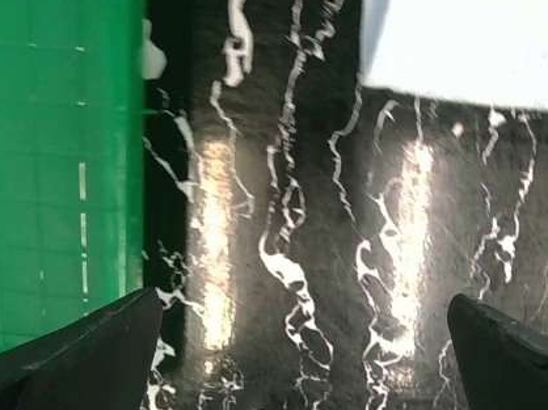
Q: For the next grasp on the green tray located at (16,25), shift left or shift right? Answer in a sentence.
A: In this image, the green tray located at (16,25) sits on the gripper's left.
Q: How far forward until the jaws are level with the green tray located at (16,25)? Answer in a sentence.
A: Ignoring sideways offset, the green tray located at (16,25) is ahead of the fingertips along the gripper's pointing direction by 17.2 centimeters.
